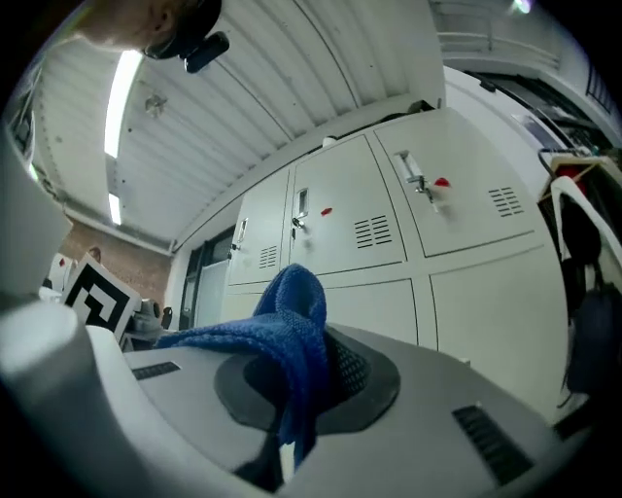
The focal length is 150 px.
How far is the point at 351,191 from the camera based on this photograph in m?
0.34

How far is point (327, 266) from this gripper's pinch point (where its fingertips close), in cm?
20.7

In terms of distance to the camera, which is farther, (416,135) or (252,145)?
(252,145)

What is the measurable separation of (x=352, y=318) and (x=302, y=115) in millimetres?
1687

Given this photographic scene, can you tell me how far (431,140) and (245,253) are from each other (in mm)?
657

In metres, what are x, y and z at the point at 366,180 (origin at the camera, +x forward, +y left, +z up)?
(0.328, -0.134, 0.166)

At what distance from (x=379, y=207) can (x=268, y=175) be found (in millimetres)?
1560

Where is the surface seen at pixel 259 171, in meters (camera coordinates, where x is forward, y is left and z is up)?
(1.627, 0.635, 0.939)

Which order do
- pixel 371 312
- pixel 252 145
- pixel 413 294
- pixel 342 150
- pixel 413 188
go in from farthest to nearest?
pixel 252 145, pixel 342 150, pixel 413 188, pixel 371 312, pixel 413 294

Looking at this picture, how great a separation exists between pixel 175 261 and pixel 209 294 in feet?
6.81

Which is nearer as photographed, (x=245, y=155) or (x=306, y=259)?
(x=306, y=259)

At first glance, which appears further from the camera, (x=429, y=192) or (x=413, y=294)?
(x=429, y=192)

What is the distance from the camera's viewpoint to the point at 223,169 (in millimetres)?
1658

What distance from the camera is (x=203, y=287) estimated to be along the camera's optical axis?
244.2cm

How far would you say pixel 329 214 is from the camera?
352mm

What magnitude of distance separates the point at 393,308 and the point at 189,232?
3.87 metres

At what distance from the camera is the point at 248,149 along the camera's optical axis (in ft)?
4.76

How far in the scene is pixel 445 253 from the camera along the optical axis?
197 mm

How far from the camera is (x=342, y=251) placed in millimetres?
302

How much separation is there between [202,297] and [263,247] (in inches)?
113.03

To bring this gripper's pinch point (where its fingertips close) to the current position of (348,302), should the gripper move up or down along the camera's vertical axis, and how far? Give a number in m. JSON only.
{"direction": "down", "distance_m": 0.047}

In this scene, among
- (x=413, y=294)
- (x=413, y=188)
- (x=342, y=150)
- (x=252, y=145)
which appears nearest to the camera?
(x=413, y=294)

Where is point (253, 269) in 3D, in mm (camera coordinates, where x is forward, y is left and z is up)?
(437, 183, -68)

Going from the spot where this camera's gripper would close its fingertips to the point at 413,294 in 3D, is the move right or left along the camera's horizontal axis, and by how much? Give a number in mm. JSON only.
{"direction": "right", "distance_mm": 174}

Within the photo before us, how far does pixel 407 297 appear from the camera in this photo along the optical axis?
211 millimetres

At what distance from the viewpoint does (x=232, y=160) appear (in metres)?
1.55

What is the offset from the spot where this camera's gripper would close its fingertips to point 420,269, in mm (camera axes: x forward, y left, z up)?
(106, -189, 17)
